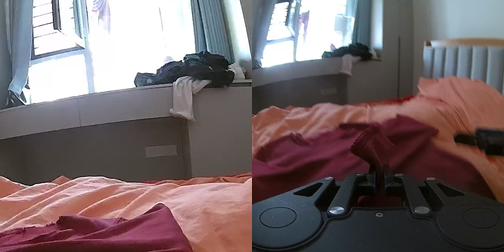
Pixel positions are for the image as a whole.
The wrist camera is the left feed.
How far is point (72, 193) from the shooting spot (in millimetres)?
611

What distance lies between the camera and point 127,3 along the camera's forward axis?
264.0 cm

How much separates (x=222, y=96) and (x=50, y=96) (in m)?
1.484

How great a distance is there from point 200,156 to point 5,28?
1.896 m

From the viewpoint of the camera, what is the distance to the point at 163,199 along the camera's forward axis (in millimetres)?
546

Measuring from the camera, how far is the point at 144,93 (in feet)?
5.805

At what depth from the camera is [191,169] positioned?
1.745m

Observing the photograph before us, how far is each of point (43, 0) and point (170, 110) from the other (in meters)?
1.687

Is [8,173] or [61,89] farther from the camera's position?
[61,89]

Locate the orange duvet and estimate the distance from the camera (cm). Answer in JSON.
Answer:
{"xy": [251, 225], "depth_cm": 30.2}

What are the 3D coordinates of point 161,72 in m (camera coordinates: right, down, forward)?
(0.226, -0.354, 1.847)

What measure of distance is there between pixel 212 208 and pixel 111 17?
259.7 cm

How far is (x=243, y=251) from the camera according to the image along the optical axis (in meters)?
0.269

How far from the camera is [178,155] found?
88.58 inches

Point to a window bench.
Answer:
[115,108]

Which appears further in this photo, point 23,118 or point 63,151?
point 63,151

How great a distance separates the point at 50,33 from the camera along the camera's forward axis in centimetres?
247.9

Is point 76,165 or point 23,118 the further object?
point 76,165

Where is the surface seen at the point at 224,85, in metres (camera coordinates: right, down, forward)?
(0.604, -0.269, 1.699)
